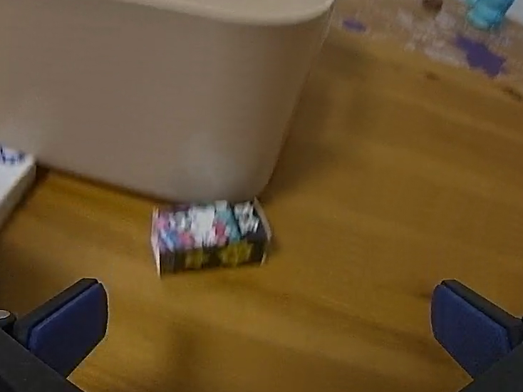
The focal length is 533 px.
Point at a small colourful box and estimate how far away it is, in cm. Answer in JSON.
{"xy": [213, 236], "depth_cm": 23.3}
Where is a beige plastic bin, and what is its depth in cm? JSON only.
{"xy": [88, 62], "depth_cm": 20.9}
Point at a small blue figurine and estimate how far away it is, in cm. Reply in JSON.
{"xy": [491, 8], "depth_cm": 54.0}
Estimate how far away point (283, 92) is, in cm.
22.4
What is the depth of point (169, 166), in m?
0.25
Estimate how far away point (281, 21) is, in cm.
19.3
